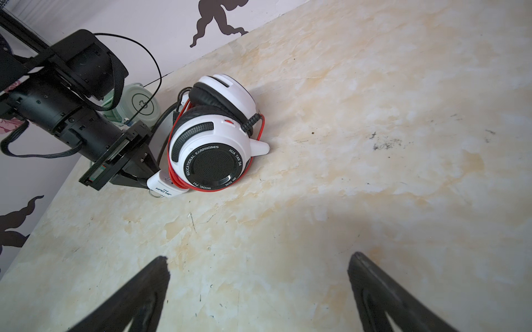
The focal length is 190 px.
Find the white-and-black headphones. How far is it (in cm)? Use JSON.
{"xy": [213, 149], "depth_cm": 20.5}
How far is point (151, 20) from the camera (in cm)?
55.7
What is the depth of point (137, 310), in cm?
7.2
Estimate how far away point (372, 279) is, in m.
0.08
